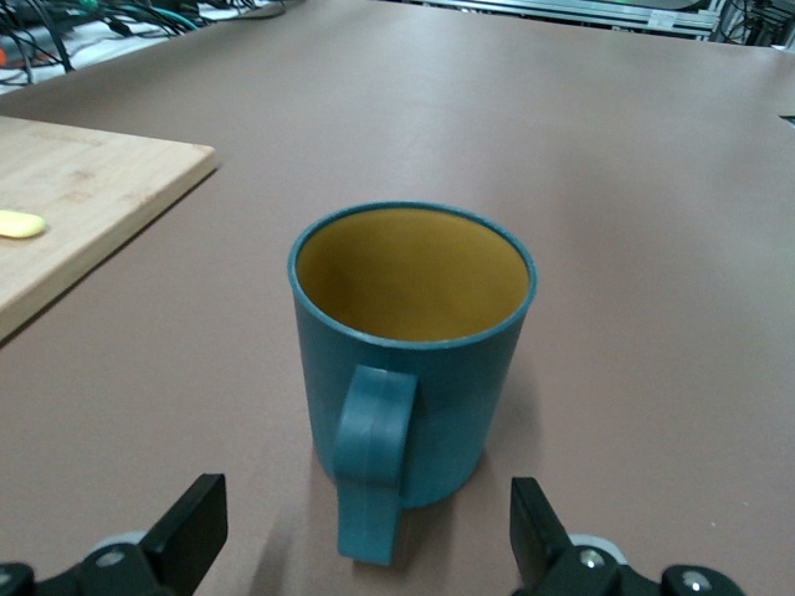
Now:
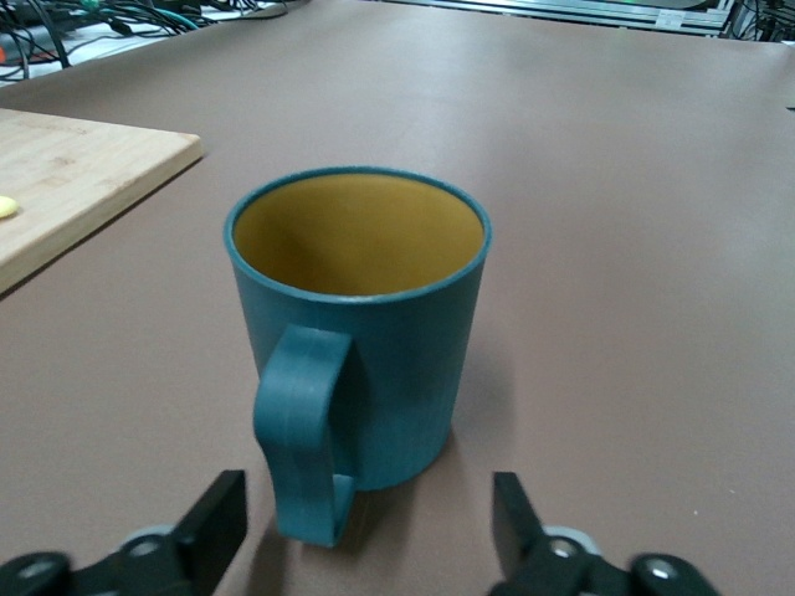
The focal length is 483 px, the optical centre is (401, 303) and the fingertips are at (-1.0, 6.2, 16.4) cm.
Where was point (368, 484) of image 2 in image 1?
[412, 502]
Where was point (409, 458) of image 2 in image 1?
[449, 477]
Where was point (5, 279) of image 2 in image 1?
[40, 299]
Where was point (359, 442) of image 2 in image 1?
[409, 466]
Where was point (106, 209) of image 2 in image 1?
[130, 224]
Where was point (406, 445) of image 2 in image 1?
[449, 466]
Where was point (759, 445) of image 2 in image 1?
[767, 457]
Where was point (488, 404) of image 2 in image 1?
[515, 421]
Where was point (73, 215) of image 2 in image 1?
[101, 232]
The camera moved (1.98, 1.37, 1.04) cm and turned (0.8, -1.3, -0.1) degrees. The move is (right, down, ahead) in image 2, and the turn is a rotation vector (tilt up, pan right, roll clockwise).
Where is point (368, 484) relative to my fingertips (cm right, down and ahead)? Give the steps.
Same point in image 1: (412, 502)
Lens distortion: small
Corrected for the turn = (412, 502) rotated by (-0.8, 1.3, 0.1) degrees = (423, 510)
Disparity in x = 423 - 368 = 55 px
Pixels from centre = 423 - 401 = 22 px
Depth = (focal length × move right - pixels from centre × move ahead) / disparity = (483 × 1.98 - 22 × 1.04) / 55 = (956.34 - 22.88) / 55 = 933.46 / 55 = 17.0 cm
Right of the camera = (x - centre x) × depth / focal length = (368 - 401) × 17.0 / 483 = -1.2 cm
Down from the camera = (y - centre y) × depth / focal length = (484 - 303) × 17.0 / 483 = 6.4 cm
From the fingertips = (right, down, depth) - fingertips = (-1.2, 6.4, 17.0) - (-1.0, 6.2, 16.4) = (-0.2, 0.2, 0.6) cm
Between the fingers? maybe
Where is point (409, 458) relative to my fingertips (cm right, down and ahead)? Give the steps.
Same point in image 1: (449, 477)
Lens distortion: small
Corrected for the turn = (449, 477) rotated by (-0.8, 1.3, 0.1) degrees = (460, 485)
Disparity in x = 460 - 409 = 51 px
Pixels from centre = 460 - 401 = 59 px
Depth = (focal length × move right - pixels from centre × move ahead) / disparity = (483 × 1.98 - 59 × 1.04) / 51 = (956.34 - 61.36) / 51 = 894.98 / 51 = 17.5 cm
Right of the camera = (x - centre x) × depth / focal length = (409 - 401) × 17.5 / 483 = 0.3 cm
Down from the camera = (y - centre y) × depth / focal length = (458 - 303) × 17.5 / 483 = 5.6 cm
From the fingertips = (right, down, depth) - fingertips = (0.3, 5.6, 17.5) - (-1.0, 6.2, 16.4) = (1.3, -0.6, 1.1) cm
Between the fingers? maybe
